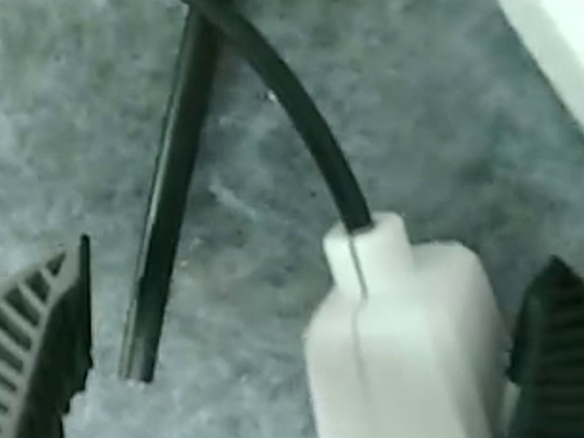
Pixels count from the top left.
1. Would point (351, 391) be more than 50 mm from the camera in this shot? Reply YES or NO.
YES
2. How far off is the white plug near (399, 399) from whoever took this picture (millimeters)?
106 mm
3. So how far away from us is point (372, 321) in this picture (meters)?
0.107 m
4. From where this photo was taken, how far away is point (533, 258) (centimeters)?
13.1 cm
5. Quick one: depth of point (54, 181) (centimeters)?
12.8 cm
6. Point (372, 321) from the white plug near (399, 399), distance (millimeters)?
9 mm
